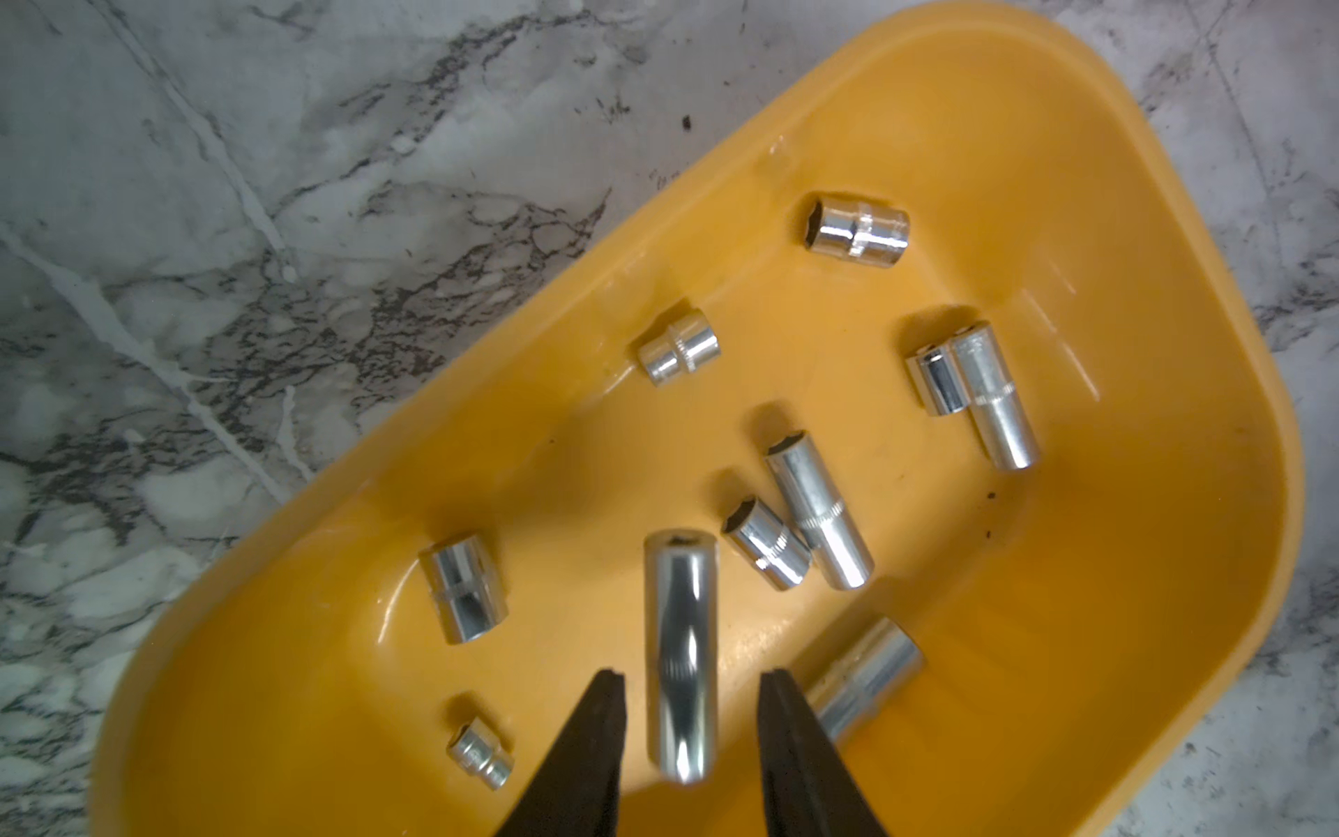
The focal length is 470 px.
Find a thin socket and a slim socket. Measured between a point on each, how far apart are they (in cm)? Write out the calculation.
Thin socket: pixel (820, 513), depth ~ 14.2 cm
Slim socket: pixel (881, 660), depth ~ 14.9 cm
Gap in the image plane ~ 5.0 cm
Depth gap = 14.9 - 14.2 = 0.7 cm
Distance = sqrt(gap in the image plane**2 + depth gap**2) = sqrt(5.0**2 + 0.7**2) = 5.0 cm
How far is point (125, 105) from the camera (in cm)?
11.8
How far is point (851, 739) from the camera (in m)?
0.15
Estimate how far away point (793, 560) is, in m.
0.14
